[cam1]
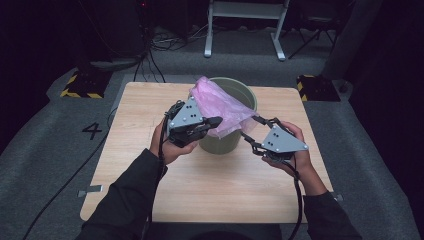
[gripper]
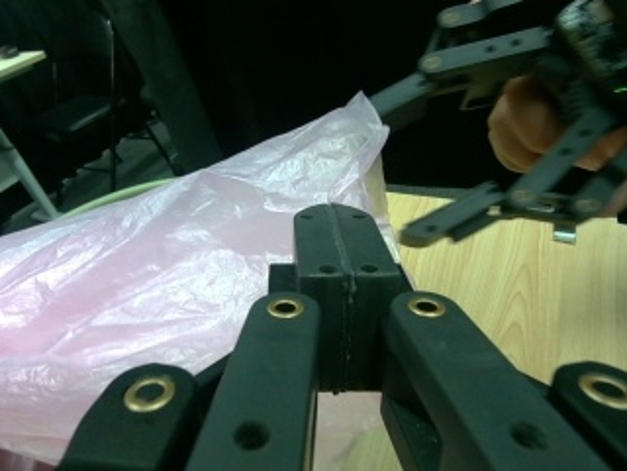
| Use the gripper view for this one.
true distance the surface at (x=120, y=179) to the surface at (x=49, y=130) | 0.40 m. |
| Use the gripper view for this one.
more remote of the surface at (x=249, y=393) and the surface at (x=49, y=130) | The surface at (x=49, y=130). |
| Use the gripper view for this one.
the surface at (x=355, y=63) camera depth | 1.23 m. |
